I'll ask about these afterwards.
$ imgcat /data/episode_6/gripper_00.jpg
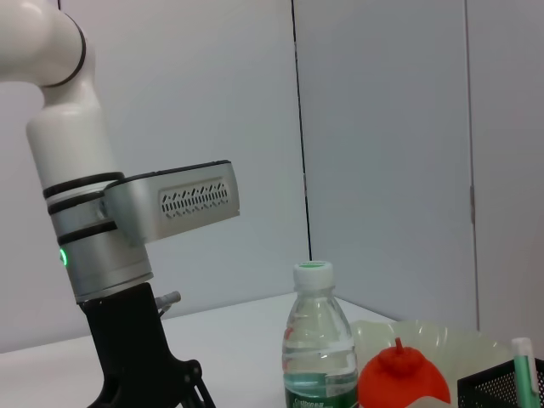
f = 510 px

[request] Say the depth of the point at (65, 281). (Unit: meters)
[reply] 0.833
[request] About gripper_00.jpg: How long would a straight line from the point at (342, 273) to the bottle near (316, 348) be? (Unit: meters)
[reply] 0.541
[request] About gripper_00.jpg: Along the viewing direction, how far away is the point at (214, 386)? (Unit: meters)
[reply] 0.616
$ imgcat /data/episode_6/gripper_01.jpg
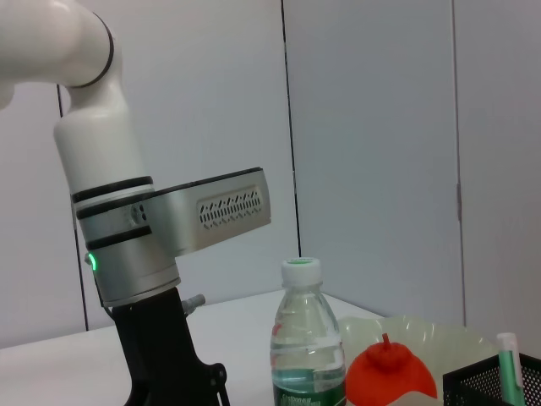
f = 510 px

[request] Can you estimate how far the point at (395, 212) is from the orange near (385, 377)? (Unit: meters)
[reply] 0.323
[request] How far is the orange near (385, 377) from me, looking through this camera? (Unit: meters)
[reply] 0.481
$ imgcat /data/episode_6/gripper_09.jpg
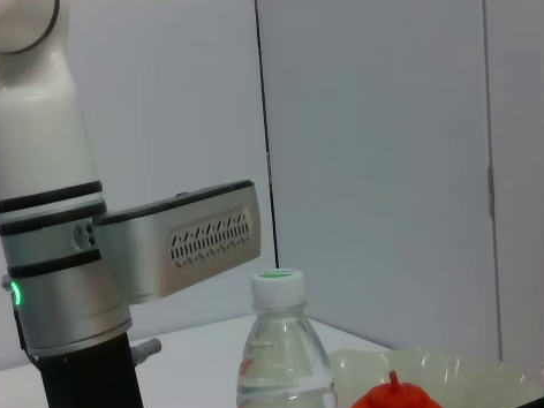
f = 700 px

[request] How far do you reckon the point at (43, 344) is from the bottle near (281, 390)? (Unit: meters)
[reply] 0.133
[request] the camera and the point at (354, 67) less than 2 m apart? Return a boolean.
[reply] True
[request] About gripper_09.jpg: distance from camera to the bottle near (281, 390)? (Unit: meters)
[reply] 0.399
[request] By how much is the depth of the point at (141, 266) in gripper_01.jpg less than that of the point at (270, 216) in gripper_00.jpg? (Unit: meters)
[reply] 0.613
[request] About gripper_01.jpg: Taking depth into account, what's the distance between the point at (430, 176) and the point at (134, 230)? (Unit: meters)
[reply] 0.452
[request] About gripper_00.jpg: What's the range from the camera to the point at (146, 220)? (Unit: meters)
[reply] 0.352
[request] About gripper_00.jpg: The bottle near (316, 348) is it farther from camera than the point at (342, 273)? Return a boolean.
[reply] False
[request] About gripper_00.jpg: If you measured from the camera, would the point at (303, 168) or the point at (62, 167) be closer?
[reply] point at (62, 167)
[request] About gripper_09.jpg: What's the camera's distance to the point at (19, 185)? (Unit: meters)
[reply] 0.355
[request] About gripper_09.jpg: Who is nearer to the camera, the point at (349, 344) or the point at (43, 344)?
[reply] point at (43, 344)
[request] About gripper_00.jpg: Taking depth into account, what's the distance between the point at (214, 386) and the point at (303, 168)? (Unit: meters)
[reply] 0.491
